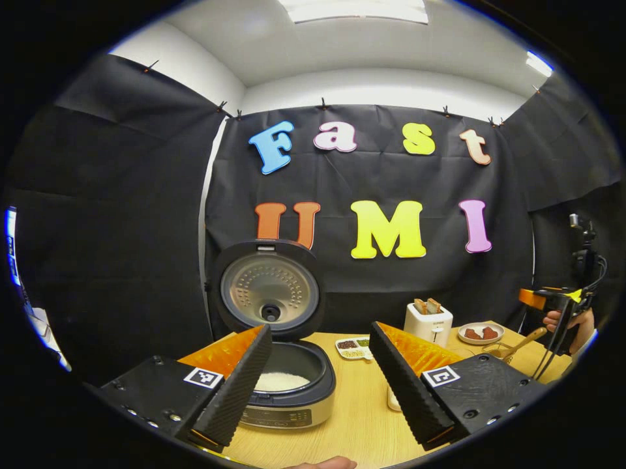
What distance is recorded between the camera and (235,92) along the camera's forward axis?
1292mm

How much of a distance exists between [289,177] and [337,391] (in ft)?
3.10

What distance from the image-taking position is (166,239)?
0.74m

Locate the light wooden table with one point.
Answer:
(360, 410)

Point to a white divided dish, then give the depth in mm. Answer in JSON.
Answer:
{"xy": [353, 349], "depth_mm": 560}

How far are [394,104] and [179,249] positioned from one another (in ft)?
4.66

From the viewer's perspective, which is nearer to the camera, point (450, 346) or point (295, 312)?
point (295, 312)

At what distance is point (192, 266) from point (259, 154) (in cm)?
71.7

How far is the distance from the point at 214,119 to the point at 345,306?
51.11 inches

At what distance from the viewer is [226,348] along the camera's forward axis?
10.2cm

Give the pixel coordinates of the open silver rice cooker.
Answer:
(288,384)

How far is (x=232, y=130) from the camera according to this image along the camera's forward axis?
1014mm

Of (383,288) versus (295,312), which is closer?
(295,312)

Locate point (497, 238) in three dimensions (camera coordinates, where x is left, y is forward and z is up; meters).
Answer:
(-0.828, 0.662, -0.016)

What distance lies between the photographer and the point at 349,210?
0.89 m

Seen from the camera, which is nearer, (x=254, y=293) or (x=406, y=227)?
(x=254, y=293)

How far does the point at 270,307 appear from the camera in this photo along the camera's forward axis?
1.252 feet

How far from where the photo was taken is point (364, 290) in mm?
815

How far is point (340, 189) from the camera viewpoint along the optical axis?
0.90 m

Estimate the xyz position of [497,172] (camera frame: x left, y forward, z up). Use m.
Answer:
(-0.901, 0.678, 0.358)
